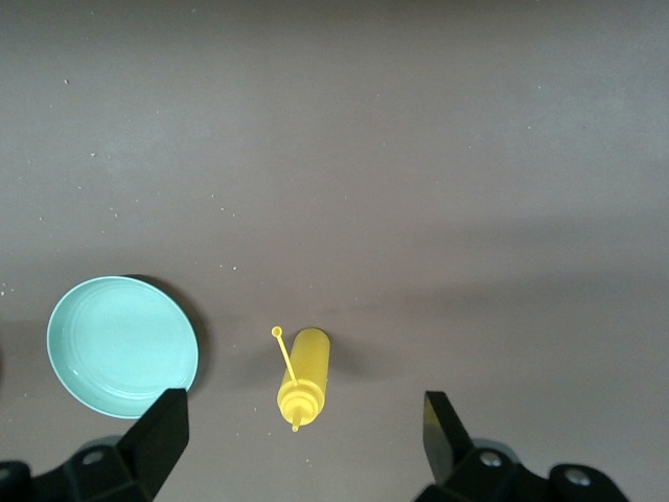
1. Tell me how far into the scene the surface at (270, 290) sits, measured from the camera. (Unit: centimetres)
Close to 52.6cm.
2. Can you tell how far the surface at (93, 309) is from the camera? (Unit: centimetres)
About 53.0cm from the camera.
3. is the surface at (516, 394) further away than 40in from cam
Nope
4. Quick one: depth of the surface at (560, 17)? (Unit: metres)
0.456m.
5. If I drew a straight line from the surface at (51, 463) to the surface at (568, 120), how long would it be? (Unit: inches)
33.2in
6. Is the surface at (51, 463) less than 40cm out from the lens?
Nope
